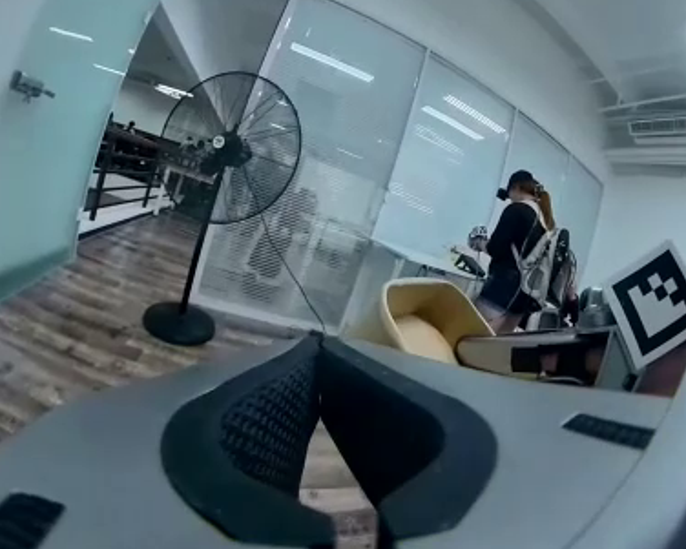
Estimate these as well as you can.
Please verify whether the lens is less than 0.95 meters from pixel (464, 130). Return JSON.
=> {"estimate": false}
Depth of pixel (404, 37) from the viewer, in m? Return JSON.
=> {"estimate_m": 1.83}
How far from the camera would you say pixel (353, 104) is, in m? Return JSON.
=> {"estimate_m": 1.90}
How far does the camera sit from pixel (267, 37), in m? Return JSON.
=> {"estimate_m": 1.64}
Measure how far pixel (301, 199) and pixel (267, 37) are from each other. In m, please. Return JSON.
=> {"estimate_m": 1.41}
Measure how far pixel (353, 104) and pixel (404, 37) are from each other. In m, please. Return JSON.
=> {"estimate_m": 0.86}
